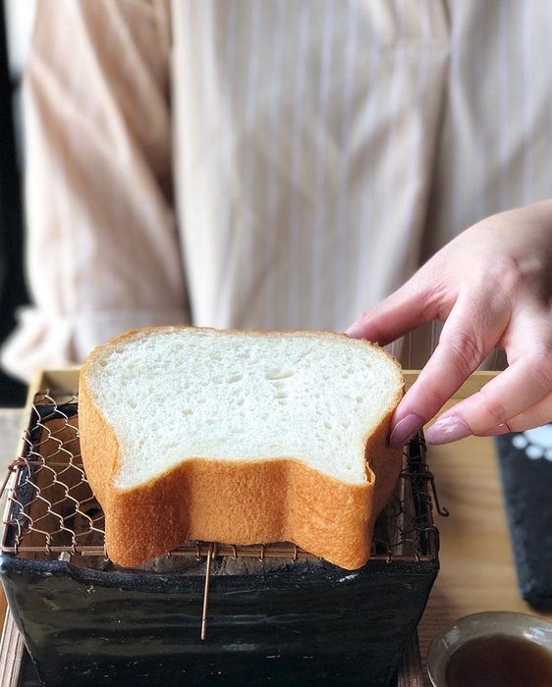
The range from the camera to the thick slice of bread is 0.45 metres.
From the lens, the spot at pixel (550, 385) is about 0.47 metres away.
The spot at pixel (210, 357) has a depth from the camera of 0.49 metres.
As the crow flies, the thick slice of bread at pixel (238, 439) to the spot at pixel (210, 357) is 0.06 metres.
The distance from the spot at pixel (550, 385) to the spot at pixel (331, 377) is 0.09 metres.
